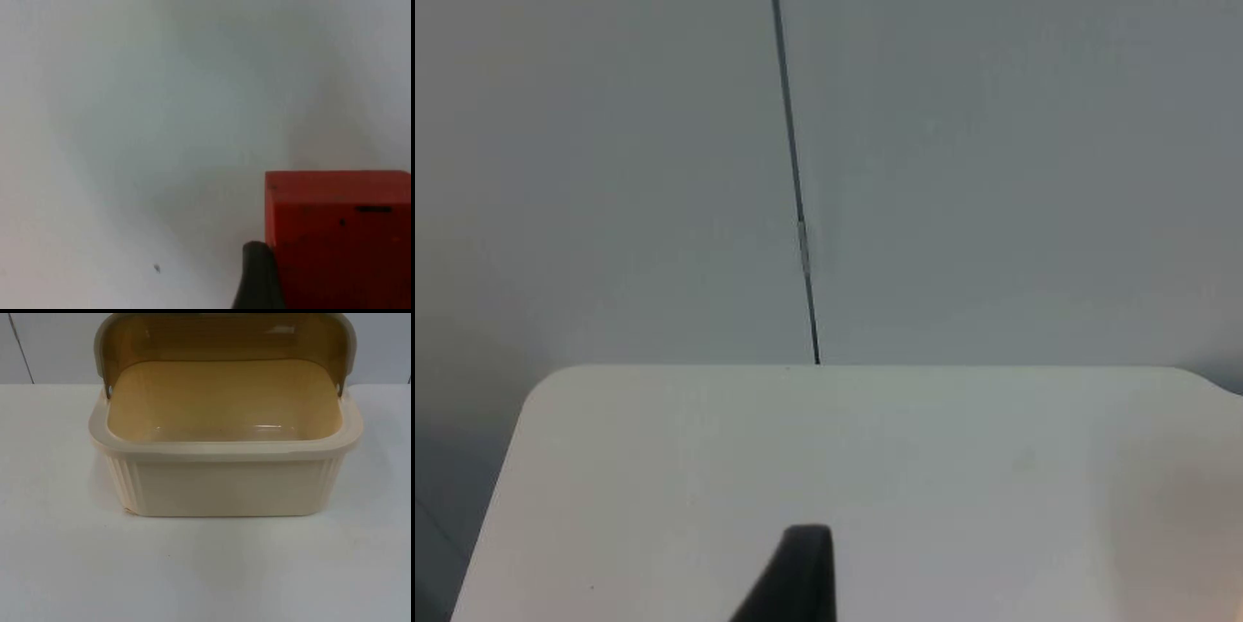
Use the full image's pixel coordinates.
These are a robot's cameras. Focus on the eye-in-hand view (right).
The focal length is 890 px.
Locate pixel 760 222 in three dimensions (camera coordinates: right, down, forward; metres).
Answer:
(-0.044, -0.056, 0.570)

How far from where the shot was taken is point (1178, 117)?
49.6cm

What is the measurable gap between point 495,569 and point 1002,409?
353mm

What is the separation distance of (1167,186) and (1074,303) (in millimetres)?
109

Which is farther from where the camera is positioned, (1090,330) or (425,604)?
(425,604)

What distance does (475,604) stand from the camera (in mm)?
555

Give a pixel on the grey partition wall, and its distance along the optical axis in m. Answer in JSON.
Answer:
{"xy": [1037, 160], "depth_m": 0.522}

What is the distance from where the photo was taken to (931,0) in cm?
45.3

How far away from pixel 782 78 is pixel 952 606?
0.32 m

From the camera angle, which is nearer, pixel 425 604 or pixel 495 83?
pixel 495 83

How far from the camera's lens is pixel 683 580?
0.56 m

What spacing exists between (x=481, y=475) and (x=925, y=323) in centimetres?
44.5

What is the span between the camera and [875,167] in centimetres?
53.2

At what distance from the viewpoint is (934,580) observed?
0.55m

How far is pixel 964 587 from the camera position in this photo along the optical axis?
542 mm

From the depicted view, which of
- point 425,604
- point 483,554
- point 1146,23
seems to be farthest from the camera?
point 425,604

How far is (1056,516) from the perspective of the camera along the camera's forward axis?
0.57 metres

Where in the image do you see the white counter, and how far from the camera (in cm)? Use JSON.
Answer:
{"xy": [821, 450], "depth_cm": 61.9}

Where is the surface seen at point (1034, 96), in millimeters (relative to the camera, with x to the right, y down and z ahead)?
(113, -117, 491)
